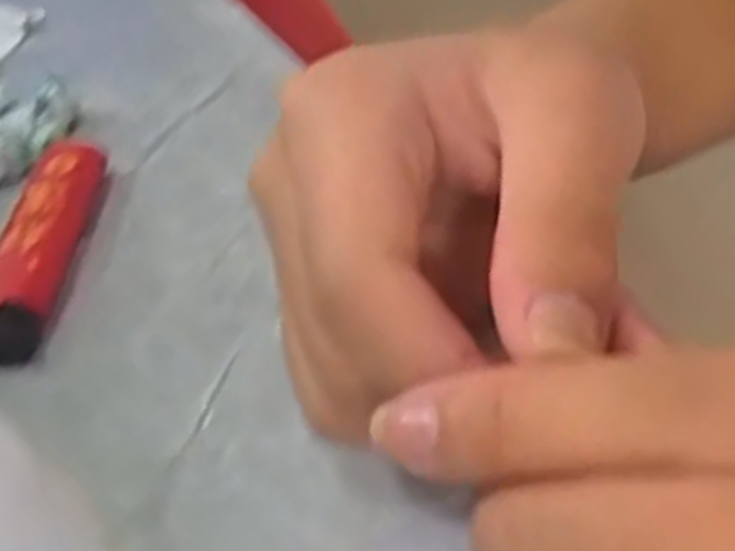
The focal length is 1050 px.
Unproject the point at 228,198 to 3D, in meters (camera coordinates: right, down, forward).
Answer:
(-0.037, -0.021, 0.282)

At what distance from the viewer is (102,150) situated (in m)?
0.294

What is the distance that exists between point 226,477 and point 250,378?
0.027 m

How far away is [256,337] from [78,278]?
50mm

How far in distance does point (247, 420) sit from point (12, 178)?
12.4cm

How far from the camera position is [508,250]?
166 millimetres

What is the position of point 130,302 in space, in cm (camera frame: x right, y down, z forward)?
(-5.6, 0.6, 24.8)

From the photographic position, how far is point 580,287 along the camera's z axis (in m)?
0.162

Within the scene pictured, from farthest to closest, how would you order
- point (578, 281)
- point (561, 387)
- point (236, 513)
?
point (236, 513) → point (578, 281) → point (561, 387)

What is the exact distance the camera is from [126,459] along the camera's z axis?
210mm

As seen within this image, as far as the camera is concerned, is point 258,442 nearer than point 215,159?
Yes

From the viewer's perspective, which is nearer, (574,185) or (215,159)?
(574,185)

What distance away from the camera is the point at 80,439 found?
216mm

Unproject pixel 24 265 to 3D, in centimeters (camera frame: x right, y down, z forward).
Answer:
(-8.0, -0.2, 24.8)

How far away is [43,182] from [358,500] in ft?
0.423

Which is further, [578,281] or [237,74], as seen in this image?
[237,74]

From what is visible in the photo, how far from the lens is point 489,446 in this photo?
140 mm

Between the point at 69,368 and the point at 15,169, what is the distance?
8.9 centimetres

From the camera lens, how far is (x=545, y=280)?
162 millimetres

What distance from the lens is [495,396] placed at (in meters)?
0.142

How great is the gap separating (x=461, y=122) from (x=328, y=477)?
72 millimetres

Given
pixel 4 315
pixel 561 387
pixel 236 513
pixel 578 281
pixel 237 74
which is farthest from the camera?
pixel 237 74

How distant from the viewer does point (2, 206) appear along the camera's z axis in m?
0.294
